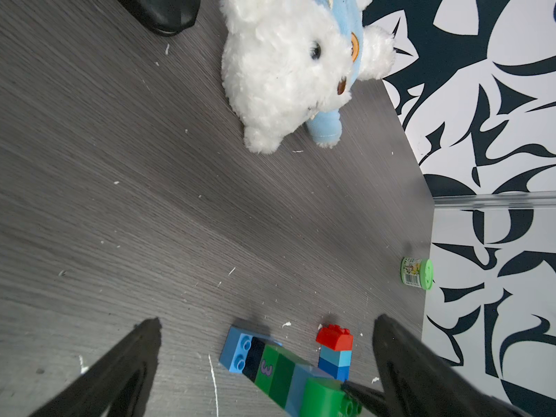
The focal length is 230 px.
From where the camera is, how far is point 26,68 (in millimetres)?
134

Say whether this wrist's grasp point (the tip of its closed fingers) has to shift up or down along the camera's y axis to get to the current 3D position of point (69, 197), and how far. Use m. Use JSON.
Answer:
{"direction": "up", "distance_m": 0.055}

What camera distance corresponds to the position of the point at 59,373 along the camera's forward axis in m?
0.146

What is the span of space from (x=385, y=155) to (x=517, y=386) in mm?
623

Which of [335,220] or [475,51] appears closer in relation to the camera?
[335,220]

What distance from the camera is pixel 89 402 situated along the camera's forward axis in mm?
64

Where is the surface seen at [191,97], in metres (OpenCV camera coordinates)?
(-0.082, -0.098, 0.212)

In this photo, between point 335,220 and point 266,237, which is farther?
point 335,220

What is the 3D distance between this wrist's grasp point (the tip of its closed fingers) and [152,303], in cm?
13.5

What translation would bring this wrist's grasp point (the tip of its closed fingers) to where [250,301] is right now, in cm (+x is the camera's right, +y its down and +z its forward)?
(-2.5, 4.8, 16.3)

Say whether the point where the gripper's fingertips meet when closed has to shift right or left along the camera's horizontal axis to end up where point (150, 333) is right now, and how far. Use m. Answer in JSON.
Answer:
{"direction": "left", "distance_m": 0.047}

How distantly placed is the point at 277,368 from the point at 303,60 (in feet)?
0.792

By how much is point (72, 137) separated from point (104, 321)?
4.89 inches

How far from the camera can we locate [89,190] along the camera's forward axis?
0.157 metres

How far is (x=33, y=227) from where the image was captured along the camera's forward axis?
0.137m

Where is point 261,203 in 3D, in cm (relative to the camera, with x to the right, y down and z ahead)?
(-2.0, -0.6, 27.3)

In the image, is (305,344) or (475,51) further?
(475,51)

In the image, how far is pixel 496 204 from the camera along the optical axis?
0.797 metres

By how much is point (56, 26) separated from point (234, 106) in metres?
0.132

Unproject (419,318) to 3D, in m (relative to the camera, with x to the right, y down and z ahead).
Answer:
(0.397, 0.289, 0.694)

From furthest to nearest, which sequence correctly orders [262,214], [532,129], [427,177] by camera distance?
[427,177]
[532,129]
[262,214]

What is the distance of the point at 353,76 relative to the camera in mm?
269

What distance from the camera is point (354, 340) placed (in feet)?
1.389

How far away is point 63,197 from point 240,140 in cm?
16.0

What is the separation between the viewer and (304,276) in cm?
32.7

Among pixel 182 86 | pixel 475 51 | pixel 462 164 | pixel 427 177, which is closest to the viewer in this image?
pixel 182 86

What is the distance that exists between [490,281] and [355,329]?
57.5cm
